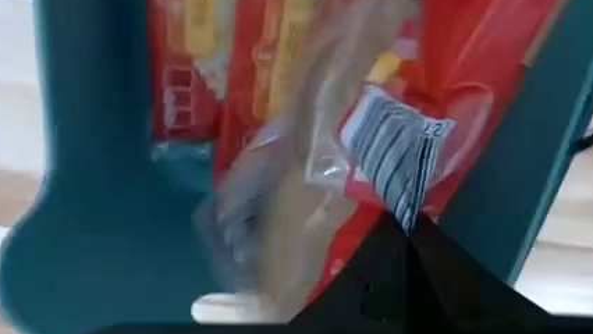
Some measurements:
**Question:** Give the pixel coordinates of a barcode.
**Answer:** (391,167)

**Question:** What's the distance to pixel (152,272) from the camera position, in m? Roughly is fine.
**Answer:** Around 0.21 metres.

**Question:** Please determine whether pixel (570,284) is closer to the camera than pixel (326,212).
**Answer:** Nope.

